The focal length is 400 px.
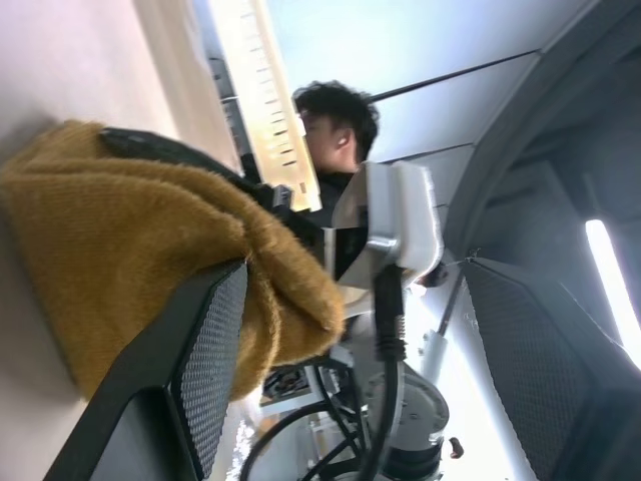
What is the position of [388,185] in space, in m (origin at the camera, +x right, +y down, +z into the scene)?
(0.025, -0.021, 0.147)

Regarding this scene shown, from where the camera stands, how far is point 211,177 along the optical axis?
105mm

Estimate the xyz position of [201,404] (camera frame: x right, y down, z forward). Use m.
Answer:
(-0.020, 0.028, 0.067)

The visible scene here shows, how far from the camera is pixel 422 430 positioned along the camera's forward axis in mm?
243

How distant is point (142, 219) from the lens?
0.101 metres

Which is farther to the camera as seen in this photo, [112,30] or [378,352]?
[112,30]

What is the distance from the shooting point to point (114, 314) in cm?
11.6

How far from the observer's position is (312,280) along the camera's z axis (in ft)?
0.364

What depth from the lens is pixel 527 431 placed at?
0.072m

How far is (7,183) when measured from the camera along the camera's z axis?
0.104 m

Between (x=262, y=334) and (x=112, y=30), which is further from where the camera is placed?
(x=112, y=30)

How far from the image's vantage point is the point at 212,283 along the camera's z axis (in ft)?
0.262

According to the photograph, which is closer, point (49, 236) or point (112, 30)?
point (49, 236)

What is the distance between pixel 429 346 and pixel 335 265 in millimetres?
122

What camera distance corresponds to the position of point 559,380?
6.4cm

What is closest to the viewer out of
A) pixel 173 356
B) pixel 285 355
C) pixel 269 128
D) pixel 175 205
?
pixel 173 356

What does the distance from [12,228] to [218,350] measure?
7.8cm

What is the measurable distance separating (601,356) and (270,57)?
0.353 metres

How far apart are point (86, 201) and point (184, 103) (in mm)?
349

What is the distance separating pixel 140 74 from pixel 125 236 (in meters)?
0.244

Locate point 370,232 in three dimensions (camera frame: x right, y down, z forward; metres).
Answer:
(0.017, -0.003, 0.133)

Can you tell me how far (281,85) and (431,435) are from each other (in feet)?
0.991

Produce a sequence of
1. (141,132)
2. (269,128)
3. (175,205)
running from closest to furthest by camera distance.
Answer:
1. (175,205)
2. (141,132)
3. (269,128)
